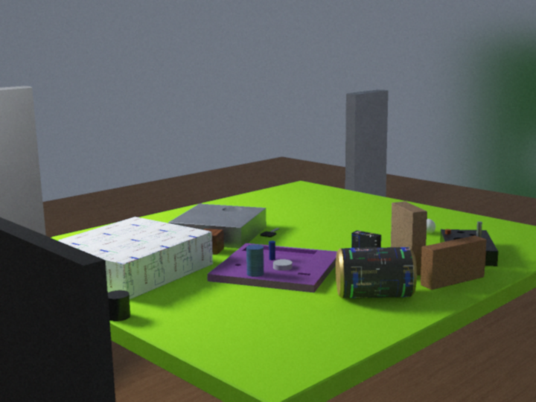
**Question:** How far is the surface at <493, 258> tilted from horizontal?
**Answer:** 90°

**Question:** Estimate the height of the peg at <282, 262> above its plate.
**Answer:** 9 mm

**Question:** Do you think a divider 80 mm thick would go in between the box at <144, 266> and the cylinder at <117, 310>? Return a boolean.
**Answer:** false

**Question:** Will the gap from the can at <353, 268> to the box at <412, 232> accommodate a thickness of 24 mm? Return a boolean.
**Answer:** true

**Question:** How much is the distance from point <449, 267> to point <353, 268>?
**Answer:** 171 mm

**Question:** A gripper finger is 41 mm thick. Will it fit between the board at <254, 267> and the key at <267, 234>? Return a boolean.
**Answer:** true

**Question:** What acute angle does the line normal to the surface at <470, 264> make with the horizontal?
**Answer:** 0°

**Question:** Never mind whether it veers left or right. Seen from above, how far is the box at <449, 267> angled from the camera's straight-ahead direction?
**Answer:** 61°

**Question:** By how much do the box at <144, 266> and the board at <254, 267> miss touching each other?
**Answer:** 26 mm

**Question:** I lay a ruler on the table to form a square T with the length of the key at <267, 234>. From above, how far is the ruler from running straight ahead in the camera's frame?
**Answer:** 62°

